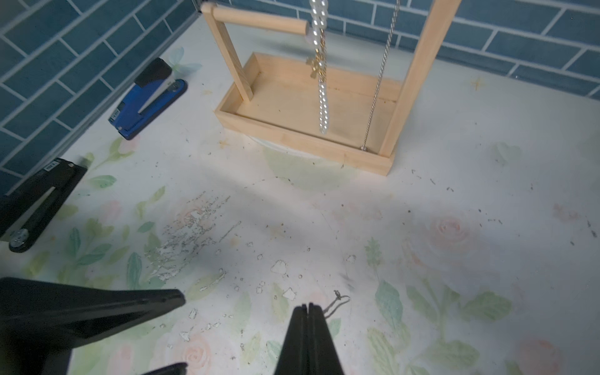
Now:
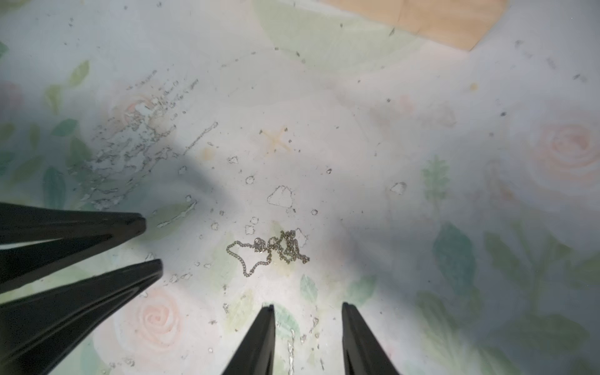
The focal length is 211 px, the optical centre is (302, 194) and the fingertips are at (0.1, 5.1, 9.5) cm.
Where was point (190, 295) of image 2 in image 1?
[218, 338]
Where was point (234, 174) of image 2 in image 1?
[250, 253]
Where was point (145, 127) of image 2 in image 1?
[196, 225]
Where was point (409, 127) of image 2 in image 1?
[355, 220]
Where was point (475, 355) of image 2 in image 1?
[408, 373]
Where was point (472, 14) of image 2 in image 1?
[379, 162]
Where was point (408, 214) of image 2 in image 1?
[358, 275]
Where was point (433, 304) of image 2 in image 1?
[378, 337]
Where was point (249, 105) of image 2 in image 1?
[260, 210]
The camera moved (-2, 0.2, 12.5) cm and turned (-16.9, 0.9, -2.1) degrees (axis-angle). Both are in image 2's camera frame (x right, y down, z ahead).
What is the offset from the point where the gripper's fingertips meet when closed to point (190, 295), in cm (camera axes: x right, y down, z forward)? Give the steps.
Match in image 1: (218, 338)
Lens distortion: small, but non-square pixels can throw off triangulation
Depth ≈ 18.1 cm
Right of the camera ≈ -9.7 cm
Down from the camera ≈ 8.1 cm
From the fingertips = (right, down, depth) - fingertips = (-9.7, 8.1, 18.1) - (0.1, 5.1, 9.5) = (-9.8, 3.0, 8.6) cm
Between the fingers? no
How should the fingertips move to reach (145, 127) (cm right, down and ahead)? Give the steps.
Match in image 1: (196, 225)
Lens distortion: small
With the camera's turn undone = (196, 225) rotated by (16.9, -0.9, 2.1) degrees = (192, 158)
Parallax in x = 192 - 145 = 47 px
Pixels from centre = 192 - 302 = -110 px
Depth = (focal length · move right - pixels from centre · move ahead) / parallax = (211 · (-2) - (-110) · 12.5) / 47 = (-422 - (-1375)) / 47 = 953 / 47 = 20.3 cm
Right of the camera ≈ -15.2 cm
Down from the camera ≈ -6.1 cm
From the fingertips = (right, down, depth) - fingertips = (-15.2, -6.1, 20.3) - (0.1, 5.1, 9.5) = (-15.3, -11.2, 10.8) cm
Between the fingers? no
